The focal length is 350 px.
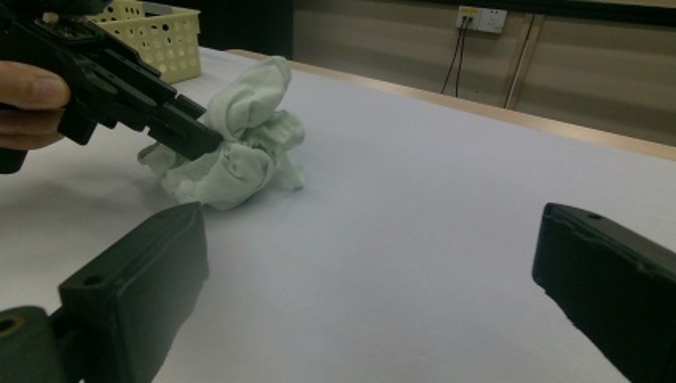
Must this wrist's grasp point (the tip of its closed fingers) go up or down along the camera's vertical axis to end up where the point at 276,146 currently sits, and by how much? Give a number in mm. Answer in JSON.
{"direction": "up", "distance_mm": 39}

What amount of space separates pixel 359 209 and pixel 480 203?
92mm

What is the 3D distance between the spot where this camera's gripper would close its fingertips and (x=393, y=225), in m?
0.126

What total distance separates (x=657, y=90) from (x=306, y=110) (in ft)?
4.437

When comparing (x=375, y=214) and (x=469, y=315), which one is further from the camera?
(x=375, y=214)

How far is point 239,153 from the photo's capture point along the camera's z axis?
0.227 m

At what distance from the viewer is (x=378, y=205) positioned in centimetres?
25.3

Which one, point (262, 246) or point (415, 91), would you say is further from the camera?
point (415, 91)

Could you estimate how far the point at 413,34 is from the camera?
4.654 feet

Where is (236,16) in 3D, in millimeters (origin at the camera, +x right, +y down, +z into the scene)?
(-336, -582, 1152)

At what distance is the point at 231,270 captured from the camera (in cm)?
19.7

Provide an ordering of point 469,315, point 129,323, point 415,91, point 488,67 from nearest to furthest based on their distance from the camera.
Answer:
point 129,323 → point 469,315 → point 415,91 → point 488,67

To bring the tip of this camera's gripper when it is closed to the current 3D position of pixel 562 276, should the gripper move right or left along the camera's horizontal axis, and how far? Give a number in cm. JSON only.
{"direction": "right", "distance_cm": 4.3}

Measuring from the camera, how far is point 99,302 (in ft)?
0.180

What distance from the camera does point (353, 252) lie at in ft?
0.695

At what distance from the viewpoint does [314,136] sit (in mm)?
342

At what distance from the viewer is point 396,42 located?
1.469m

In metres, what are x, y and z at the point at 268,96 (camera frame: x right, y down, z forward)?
(-0.048, -0.066, 0.241)

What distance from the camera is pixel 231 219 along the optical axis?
233 mm

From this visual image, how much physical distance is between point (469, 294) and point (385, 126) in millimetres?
217

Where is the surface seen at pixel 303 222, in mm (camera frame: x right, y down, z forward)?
(-23, 21, 233)

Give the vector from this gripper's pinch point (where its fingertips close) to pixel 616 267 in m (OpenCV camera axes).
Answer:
(0.046, 0.008, -0.045)

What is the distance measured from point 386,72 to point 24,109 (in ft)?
4.887

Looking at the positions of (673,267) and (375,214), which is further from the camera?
(375,214)

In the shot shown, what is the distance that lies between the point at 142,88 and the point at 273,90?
8.7cm

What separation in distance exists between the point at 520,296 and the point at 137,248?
0.191 metres

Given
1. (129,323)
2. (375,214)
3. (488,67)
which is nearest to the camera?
(129,323)
